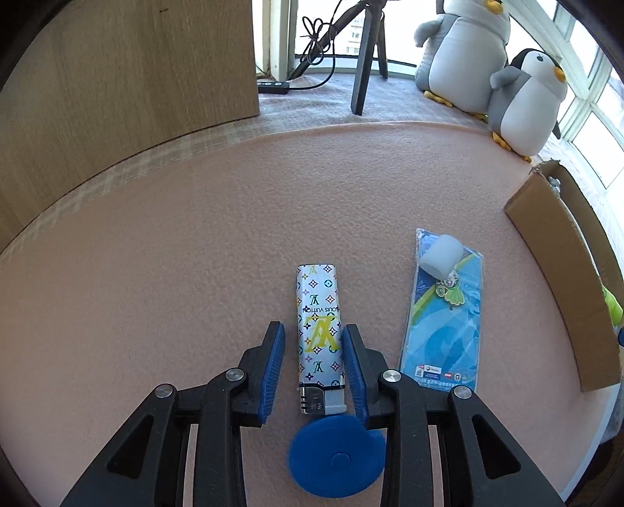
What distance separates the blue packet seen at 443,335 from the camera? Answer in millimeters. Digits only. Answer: 126
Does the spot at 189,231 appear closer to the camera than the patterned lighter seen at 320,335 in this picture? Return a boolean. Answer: False
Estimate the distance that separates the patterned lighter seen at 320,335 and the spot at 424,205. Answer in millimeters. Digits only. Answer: 137
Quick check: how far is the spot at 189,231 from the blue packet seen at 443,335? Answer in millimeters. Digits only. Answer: 181
